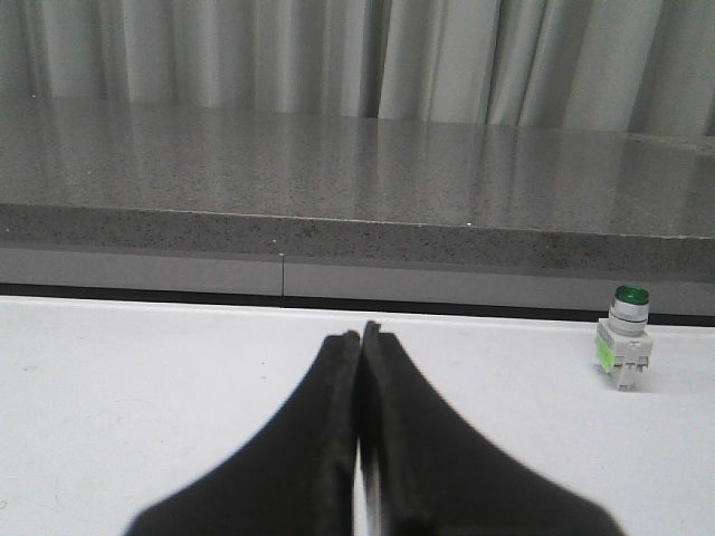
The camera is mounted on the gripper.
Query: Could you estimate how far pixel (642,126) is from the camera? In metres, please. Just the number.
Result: 1.169
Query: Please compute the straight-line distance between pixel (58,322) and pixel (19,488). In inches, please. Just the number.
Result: 7.9
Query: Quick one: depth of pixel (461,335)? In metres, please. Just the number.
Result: 0.514
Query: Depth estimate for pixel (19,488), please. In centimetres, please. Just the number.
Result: 32.4
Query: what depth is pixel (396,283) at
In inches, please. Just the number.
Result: 21.4
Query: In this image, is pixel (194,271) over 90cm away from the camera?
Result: No
